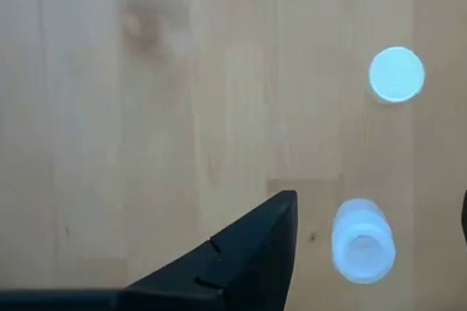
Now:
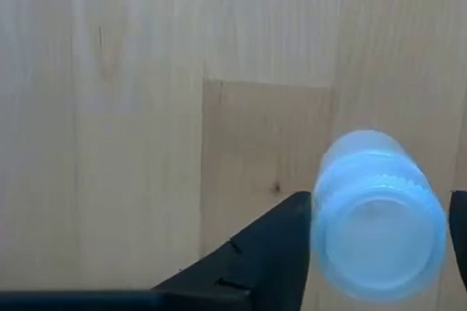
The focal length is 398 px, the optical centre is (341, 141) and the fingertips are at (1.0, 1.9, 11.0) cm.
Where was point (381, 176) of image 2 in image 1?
[364, 227]
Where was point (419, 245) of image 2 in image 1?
[383, 259]
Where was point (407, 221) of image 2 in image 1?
[378, 247]
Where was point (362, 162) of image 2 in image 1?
[355, 216]
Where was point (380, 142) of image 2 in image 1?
[365, 205]
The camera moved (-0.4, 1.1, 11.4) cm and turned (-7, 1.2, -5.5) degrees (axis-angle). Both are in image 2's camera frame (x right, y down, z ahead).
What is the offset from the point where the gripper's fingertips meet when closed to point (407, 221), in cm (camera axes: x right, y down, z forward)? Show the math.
In image 1: (378, 247)
Lens distortion: small
Without the rotation = (378, 247) rotated by (7, -1.2, 5.5) degrees = (361, 199)
Shift in x = 361 − 407 = -46 px
Pixels from centre = 361 − 341 = 20 px
Depth = (focal length × move right − pixels from centre × move ahead) ÷ shift = (398 × (-0.4) − 20 × 11.4) ÷ (-46) = (-159.2 − 228) ÷ (-46) = -387.2 ÷ (-46) = 8.4 cm
Right of the camera = (x − centre x) × depth ÷ focal length = (407 − 341) × 8.4 ÷ 398 = 1.4 cm
Down from the camera = (y − centre y) × depth ÷ focal length = (221 − 141) × 8.4 ÷ 398 = 1.7 cm
From the fingertips = (right, down, depth) − fingertips = (1.4, 1.7, 8.4) − (1.0, 1.9, 11.0) = (0.4, -0.2, -2.6) cm
Would closing now pinch that exact spot? maybe
